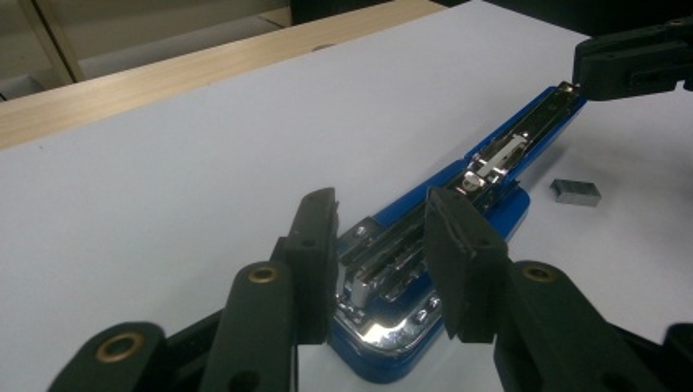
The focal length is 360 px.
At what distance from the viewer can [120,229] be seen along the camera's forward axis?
0.169 meters

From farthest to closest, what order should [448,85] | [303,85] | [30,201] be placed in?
[448,85] → [303,85] → [30,201]

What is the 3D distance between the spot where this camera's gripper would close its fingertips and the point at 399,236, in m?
0.033

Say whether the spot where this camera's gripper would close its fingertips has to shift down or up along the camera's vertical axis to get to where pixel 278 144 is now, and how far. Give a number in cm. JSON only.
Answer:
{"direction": "up", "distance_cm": 4.0}

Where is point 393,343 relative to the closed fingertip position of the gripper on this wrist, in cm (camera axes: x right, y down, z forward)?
(0.7, 4.6, 1.4)

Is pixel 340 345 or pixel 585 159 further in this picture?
pixel 585 159

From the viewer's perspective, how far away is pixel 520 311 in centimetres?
6.2

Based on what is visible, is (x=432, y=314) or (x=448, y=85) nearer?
(x=432, y=314)

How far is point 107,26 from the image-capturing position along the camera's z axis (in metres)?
1.130

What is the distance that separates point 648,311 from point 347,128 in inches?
7.43

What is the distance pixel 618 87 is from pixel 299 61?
0.751 feet

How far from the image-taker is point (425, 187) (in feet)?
0.610

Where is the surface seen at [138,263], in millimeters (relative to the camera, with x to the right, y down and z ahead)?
(-93, 30, 157)

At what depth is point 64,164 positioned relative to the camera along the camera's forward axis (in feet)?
0.644

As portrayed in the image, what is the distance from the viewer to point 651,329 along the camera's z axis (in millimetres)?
156

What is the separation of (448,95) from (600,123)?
121mm

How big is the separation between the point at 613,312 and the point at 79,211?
25.9 centimetres

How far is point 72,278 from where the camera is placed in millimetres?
150

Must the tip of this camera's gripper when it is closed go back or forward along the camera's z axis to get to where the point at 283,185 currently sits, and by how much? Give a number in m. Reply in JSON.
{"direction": "forward", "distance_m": 0.086}

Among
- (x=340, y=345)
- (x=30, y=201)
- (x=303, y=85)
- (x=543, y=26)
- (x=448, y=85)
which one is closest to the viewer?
(x=340, y=345)

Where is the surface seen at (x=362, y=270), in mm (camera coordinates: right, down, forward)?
(5, 27, 127)

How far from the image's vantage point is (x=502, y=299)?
0.072 m

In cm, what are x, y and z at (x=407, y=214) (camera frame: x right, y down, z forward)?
(2.5, 0.8, 14.9)

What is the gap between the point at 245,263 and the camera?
162mm

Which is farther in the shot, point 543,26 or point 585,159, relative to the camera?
point 543,26

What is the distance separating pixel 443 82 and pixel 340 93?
93mm
